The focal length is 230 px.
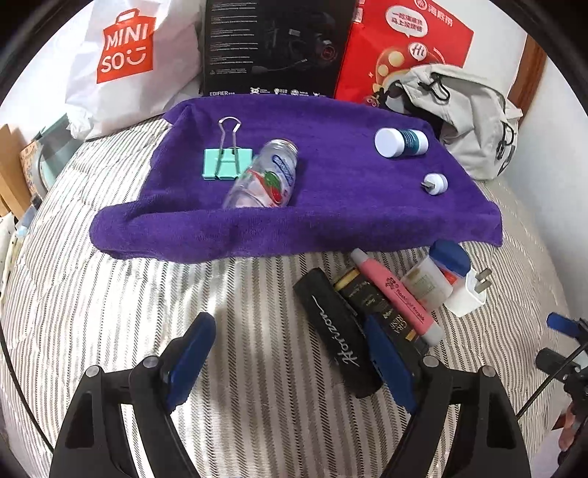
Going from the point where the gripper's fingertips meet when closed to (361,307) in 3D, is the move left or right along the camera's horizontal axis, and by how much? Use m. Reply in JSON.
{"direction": "right", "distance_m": 0.044}

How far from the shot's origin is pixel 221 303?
0.429 ft

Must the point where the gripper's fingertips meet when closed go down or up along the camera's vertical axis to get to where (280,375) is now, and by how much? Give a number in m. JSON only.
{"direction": "down", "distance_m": 0.032}

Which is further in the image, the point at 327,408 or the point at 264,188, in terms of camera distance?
the point at 264,188

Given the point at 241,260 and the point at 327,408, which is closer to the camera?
the point at 327,408

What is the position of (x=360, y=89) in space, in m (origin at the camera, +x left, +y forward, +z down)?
(-0.112, 0.276, -0.262)

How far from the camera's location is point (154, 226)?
0.108 metres

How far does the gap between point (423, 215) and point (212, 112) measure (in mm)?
248

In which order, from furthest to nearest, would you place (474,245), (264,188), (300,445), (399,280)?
1. (474,245)
2. (399,280)
3. (264,188)
4. (300,445)

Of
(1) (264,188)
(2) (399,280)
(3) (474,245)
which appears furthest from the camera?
(3) (474,245)

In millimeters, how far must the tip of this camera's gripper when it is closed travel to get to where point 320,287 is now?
24

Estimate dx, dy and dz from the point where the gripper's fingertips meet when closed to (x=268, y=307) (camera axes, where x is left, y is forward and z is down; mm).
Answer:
(13, 3, -3)

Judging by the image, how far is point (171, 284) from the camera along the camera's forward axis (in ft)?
0.434

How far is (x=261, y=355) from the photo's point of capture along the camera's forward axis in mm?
117

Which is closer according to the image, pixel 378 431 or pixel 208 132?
pixel 378 431

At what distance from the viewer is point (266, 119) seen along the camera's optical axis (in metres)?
0.240

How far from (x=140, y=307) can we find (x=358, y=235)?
15.1 centimetres

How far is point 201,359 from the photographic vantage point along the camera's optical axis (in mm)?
87

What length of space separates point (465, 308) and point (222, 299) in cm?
17.7

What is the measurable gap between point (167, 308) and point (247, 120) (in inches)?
8.87

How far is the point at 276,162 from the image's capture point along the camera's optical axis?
147 millimetres

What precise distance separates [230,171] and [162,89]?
0.682ft

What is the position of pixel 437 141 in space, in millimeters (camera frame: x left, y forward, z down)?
(-208, 239, -160)

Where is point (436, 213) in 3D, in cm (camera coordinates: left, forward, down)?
(-11.2, 14.5, -3.1)

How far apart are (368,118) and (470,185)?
0.537 feet

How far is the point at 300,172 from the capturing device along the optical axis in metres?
0.196

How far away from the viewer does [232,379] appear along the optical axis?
108mm
